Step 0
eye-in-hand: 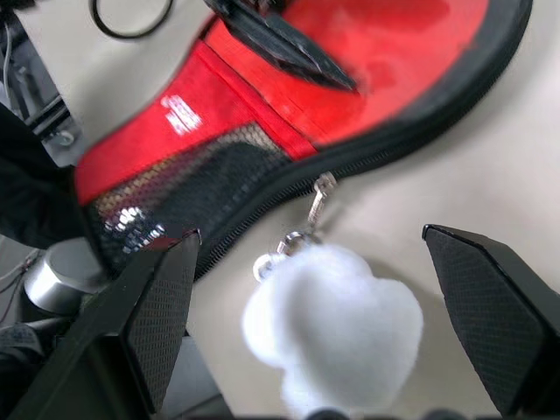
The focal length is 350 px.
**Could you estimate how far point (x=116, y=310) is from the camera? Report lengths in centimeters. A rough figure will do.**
about 6 cm

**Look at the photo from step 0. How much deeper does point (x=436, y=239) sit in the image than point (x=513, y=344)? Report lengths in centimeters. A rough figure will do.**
about 3 cm

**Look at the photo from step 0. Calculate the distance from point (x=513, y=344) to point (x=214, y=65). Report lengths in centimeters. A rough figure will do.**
about 19 cm

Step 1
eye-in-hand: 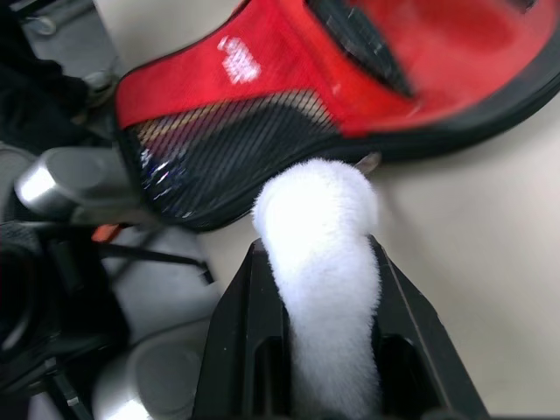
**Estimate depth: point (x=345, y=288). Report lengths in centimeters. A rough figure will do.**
about 6 cm

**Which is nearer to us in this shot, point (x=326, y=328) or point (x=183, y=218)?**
point (x=326, y=328)

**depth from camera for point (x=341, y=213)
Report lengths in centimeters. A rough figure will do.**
about 7 cm

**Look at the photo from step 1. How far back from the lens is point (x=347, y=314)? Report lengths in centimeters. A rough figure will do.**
about 6 cm

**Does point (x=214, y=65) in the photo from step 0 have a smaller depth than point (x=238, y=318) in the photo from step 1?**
no

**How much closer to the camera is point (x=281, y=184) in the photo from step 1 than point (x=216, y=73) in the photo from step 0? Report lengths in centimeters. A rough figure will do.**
12 cm

